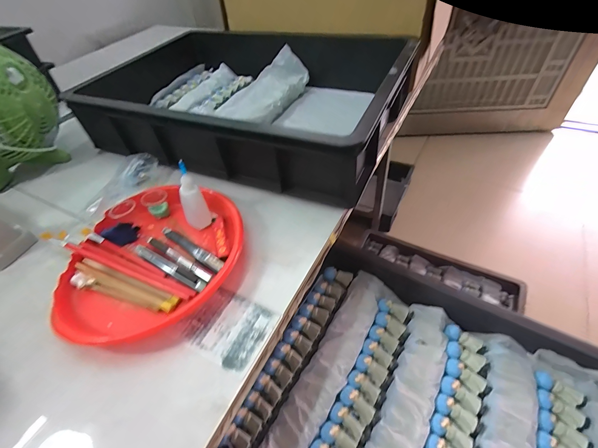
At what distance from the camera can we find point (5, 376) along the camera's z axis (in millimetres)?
331

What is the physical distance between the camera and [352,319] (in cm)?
52.1

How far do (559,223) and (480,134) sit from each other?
73.2 cm

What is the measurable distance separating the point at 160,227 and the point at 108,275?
0.103 metres

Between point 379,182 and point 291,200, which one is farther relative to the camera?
point 379,182

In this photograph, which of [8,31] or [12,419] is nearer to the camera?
[12,419]

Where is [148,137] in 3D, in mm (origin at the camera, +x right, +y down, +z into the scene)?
(-269, -155, 536)

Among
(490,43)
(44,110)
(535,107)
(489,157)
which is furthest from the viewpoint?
(489,157)

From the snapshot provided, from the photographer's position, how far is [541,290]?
1267mm

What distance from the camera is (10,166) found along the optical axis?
1.948 feet

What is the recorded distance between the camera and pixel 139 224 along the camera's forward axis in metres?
0.460

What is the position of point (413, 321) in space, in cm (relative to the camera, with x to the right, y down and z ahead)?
(20.0, 16.9, 52.2)

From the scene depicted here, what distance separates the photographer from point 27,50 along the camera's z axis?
29.01 inches

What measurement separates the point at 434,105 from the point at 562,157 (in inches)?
35.12

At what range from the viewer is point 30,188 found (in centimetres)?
59.6

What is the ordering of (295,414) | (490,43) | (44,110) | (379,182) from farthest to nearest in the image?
(490,43) > (379,182) > (44,110) > (295,414)

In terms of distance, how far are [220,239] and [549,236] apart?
1.584 m

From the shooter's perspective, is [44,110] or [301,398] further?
[44,110]

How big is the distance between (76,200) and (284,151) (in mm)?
415

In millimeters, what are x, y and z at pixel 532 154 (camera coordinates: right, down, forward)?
(1476, -441, 1896)

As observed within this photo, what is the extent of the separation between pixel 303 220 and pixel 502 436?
1.289 ft

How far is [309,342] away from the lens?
511 mm

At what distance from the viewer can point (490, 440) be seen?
0.397 m
